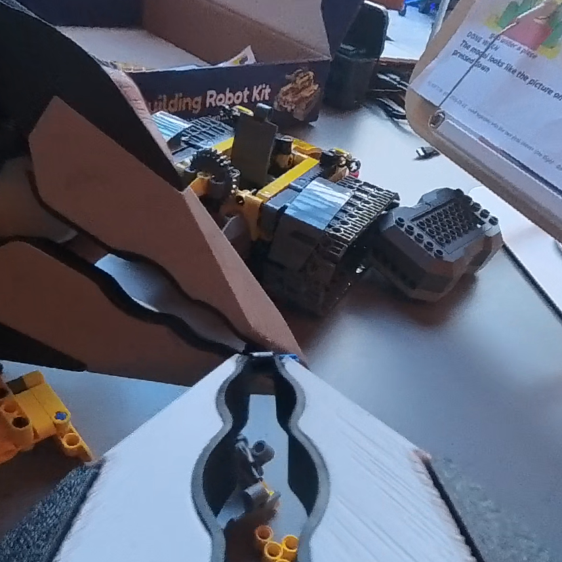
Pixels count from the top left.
- What's the camera's distance to pixel (451, 141)? Measure in millimetres.
= 408
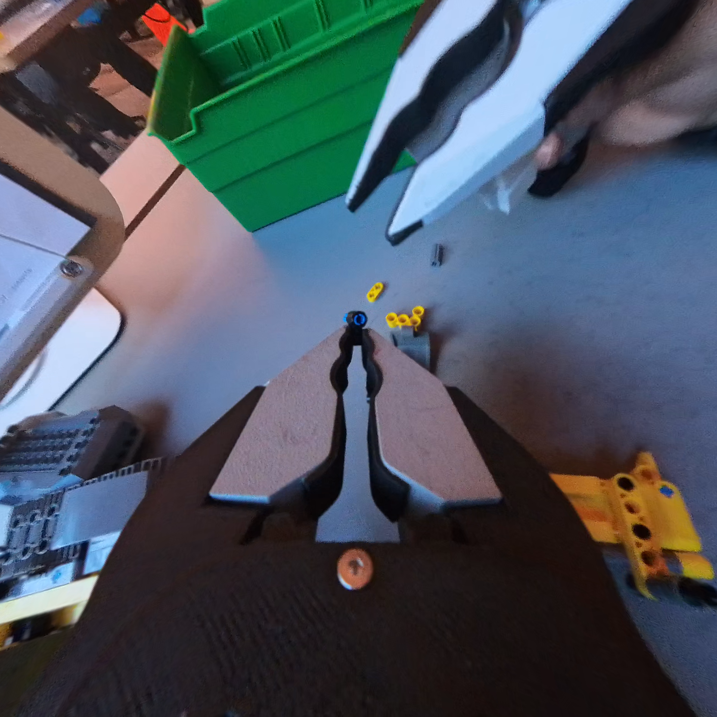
- What's the camera's distance to pixel (639, 604)? Measure in millimetres.
= 122
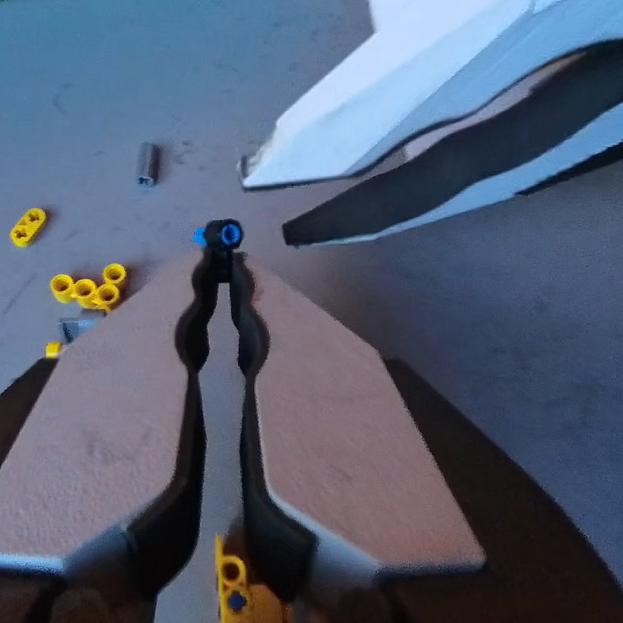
- What's the camera's distance to pixel (5, 457)? Measure in millimetres.
= 71
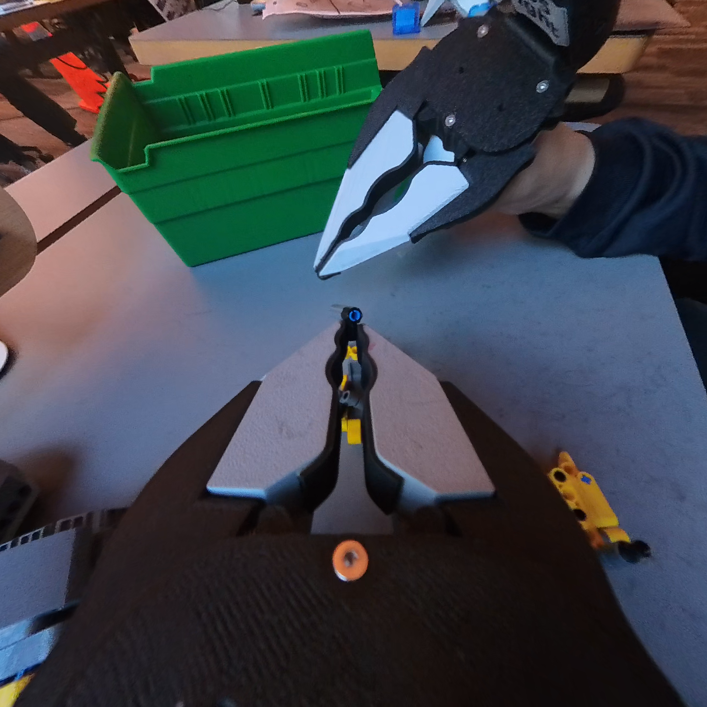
- What's the camera's distance to pixel (598, 642)? Measure in millimetres.
= 42
